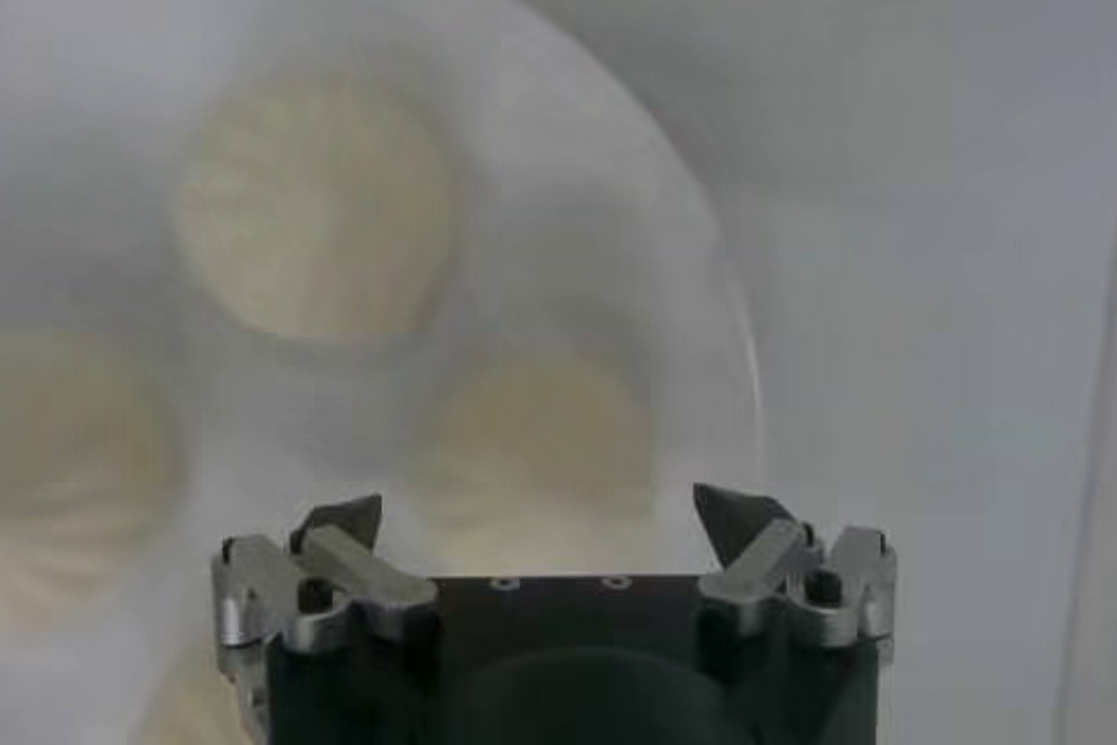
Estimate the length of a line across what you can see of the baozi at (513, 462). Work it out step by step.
Physical span ≈ 7.9 cm
Edge pixels: (421, 465), (651, 458)
Span in the image = √((651 - 421)² + (465 - 458)²) = 230 px
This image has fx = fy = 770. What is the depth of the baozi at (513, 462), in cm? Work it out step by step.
Depth = focal length · physical span / span in the image = 770 · 7.9 / 230 = 26.4 cm
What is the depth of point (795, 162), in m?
0.295
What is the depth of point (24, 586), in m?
0.217
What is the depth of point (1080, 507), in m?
0.345
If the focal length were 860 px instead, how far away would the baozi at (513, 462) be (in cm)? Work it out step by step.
Depth = focal length · physical span / span in the image = 860 · 7.9 / 230 = 29.5 cm
